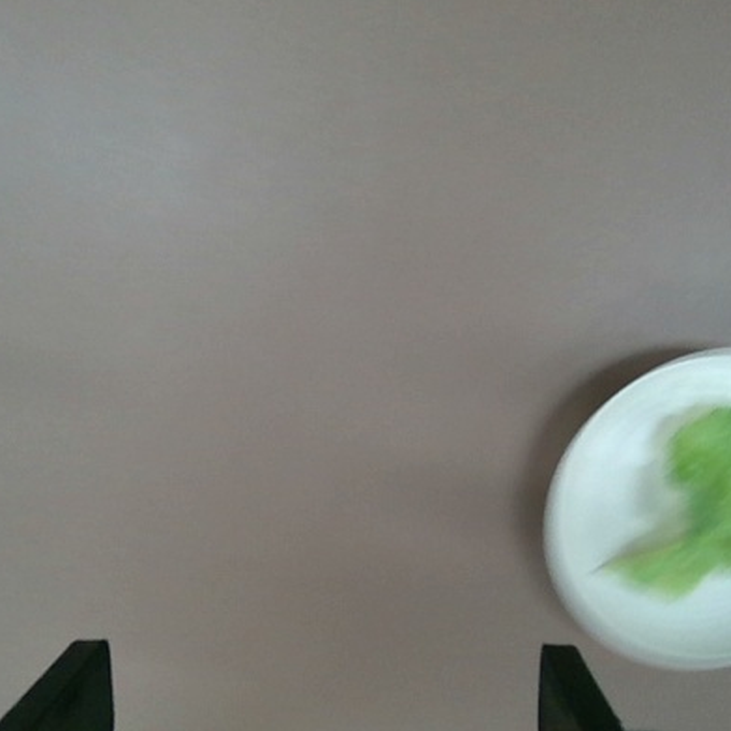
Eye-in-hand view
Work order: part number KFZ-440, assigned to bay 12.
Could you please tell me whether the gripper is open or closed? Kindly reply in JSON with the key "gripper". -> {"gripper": "open"}
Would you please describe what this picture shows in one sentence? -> A white plate holding a leafy green item sits at the right edge of a plain greyish-brown surface, with two dark gripper fingers visible at the bottom.
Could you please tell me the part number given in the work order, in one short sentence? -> The part number is KFZ-440.
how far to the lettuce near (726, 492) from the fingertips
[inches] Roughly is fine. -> 17
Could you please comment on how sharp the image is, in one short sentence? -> The image is somewhat blurry, with soft detail.
